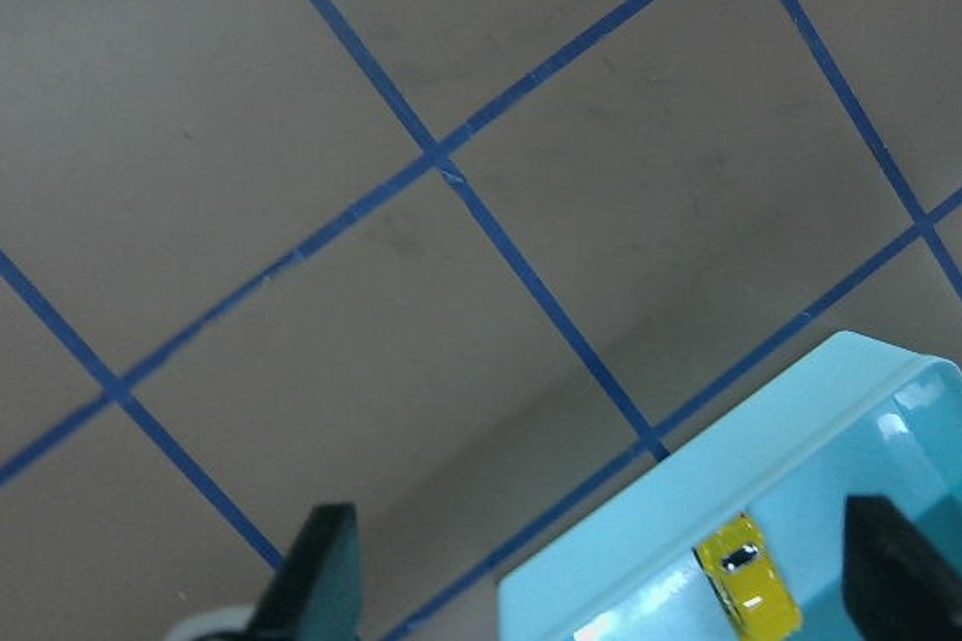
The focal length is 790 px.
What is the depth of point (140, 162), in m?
0.47
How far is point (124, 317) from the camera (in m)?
0.48
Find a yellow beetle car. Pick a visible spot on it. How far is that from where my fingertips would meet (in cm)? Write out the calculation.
Where the fingertips would meet: at (596, 522), depth ~ 16.0 cm
Yellow beetle car: at (736, 562), depth ~ 52.7 cm
Ahead = object depth - fingertip depth = 52.7 - 16.0 = 36.7 cm
Right of the fingertips ~ 11.8 cm
Down from the fingertips ~ 16.5 cm
Straight-line distance = sqrt(ahead**2 + right**2 + down**2) = sqrt(36.7**2 + 11.8**2 + 16.5**2) = 41.9 cm
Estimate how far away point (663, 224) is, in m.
0.52
